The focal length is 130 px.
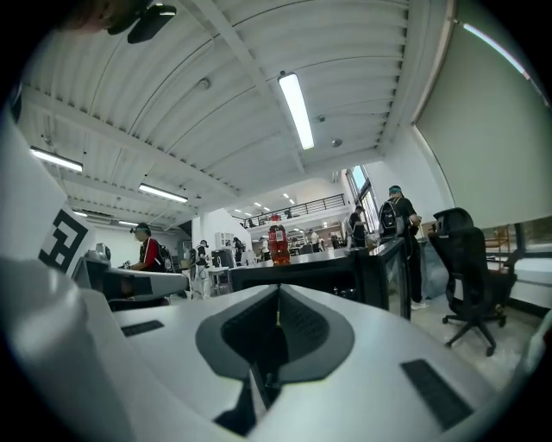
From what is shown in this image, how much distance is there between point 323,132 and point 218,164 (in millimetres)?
1988

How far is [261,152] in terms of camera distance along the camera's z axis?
7.203ft

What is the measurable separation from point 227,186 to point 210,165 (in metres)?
0.818

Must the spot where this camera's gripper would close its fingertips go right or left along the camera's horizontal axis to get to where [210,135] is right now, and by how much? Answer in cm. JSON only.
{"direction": "left", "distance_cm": 100.2}

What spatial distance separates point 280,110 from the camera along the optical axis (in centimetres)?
141.6

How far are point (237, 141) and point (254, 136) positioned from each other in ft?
0.888

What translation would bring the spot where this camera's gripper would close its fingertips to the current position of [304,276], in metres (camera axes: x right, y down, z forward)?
(0.074, 0.089, 0.201)

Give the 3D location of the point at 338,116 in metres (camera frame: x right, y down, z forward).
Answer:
(0.918, -1.579, 1.572)

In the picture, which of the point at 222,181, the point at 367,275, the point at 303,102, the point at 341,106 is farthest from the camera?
the point at 222,181

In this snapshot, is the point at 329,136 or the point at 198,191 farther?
the point at 198,191

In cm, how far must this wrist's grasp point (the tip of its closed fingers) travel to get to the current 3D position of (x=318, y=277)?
23.8

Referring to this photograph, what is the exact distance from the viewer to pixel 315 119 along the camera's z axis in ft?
5.372

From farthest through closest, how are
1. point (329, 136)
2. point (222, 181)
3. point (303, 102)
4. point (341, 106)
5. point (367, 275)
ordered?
point (222, 181) → point (329, 136) → point (341, 106) → point (303, 102) → point (367, 275)

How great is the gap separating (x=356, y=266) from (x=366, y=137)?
2926 mm

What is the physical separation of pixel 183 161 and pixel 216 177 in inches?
31.46

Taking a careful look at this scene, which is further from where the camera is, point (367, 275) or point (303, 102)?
point (303, 102)

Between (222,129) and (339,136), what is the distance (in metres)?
1.964

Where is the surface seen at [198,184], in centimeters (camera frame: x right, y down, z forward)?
(-182.5, -81.5, 267.3)

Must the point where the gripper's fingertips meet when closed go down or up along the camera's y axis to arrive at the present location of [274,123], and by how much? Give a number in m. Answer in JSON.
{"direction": "up", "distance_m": 1.448}

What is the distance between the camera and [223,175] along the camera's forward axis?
2.638 metres

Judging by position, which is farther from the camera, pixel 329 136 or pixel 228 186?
pixel 228 186

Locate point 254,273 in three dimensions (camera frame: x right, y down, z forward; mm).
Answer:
(-68, 151, 349)

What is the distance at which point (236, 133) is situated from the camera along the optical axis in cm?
168.5

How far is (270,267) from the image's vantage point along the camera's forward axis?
0.339 metres

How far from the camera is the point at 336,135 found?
1.972 m

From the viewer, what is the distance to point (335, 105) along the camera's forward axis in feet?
4.592

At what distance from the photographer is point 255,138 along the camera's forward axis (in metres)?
1.863
